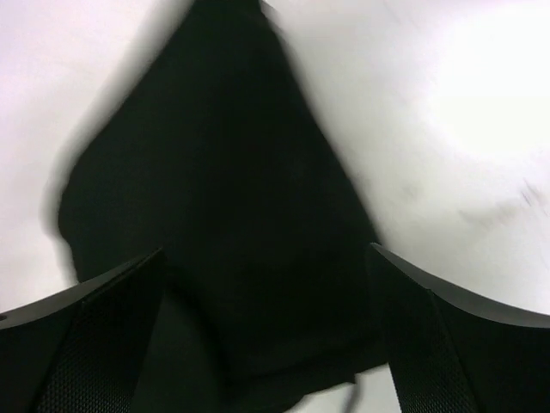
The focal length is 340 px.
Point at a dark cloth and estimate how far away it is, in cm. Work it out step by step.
Position in the image: (215, 167)
Edge pixels: (139, 82), (296, 393)
Apparent size = √((296 − 139)² + (393 − 82)²) = 348 px
Physical size ≈ 30.2 cm
Distance from the camera = focal length × physical size ÷ apparent size = 340 × 30.2 ÷ 348 = 29.5 cm
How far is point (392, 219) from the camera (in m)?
0.224
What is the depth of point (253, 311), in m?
0.264
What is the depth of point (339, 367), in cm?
24.4
